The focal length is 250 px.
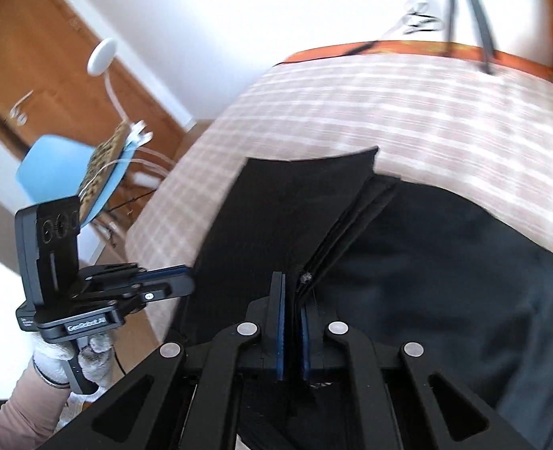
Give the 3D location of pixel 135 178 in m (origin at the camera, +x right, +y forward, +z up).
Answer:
(-0.540, 0.829, 0.174)

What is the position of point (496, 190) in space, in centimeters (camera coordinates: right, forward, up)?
(18.7, 14.9, 2.9)

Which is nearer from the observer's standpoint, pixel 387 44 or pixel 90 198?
pixel 387 44

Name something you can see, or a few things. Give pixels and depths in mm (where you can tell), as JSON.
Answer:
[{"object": "black pants", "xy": [285, 213]}, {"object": "blue chair", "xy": [70, 173]}, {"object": "bed cover", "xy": [445, 117], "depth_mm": 209}, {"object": "dark blue garment", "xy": [464, 285]}]

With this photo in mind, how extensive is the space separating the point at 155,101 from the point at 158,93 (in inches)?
2.28

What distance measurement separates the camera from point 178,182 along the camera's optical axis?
44.4 cm

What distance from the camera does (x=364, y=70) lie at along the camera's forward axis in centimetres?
32.9

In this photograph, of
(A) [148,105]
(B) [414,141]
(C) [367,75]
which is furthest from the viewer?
(A) [148,105]

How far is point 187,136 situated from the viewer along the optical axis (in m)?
1.65

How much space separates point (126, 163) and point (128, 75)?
3.490ft

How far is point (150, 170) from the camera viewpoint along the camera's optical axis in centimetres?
95.2

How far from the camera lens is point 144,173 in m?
0.92

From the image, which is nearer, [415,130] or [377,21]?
[415,130]

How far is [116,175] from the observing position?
0.62 metres

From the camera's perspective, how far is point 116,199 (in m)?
0.87

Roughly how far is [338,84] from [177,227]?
338mm

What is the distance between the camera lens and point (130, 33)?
0.87 meters

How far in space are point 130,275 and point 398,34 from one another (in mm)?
550
